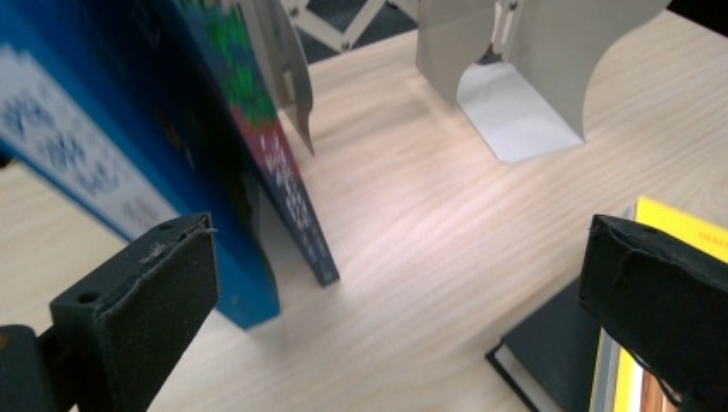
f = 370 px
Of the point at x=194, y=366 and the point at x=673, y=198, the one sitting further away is the point at x=673, y=198.
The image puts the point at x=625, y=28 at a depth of 27.1 cm.
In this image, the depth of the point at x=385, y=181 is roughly 32.5 cm.
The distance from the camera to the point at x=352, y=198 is 31.6 cm.
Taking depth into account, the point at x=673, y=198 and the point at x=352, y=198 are 26.4 cm apart.
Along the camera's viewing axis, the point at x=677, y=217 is 22.6 cm out.
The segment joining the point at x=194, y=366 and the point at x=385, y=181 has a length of 19.9 cm.
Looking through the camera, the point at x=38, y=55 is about 9.2 cm away.
